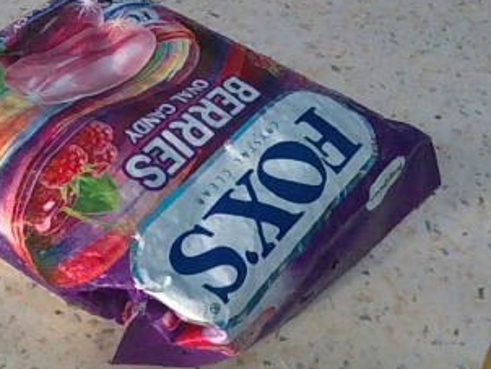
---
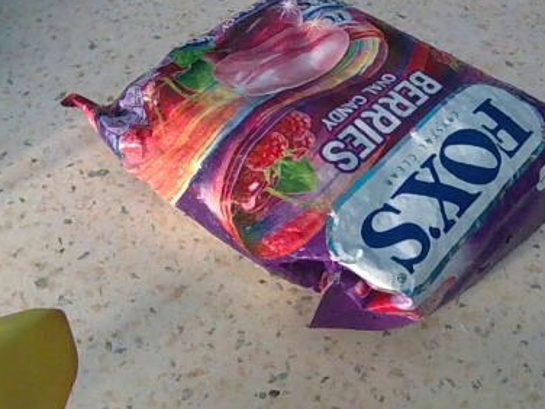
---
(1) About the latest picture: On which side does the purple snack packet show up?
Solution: right
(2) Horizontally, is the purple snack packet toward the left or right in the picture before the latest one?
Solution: left
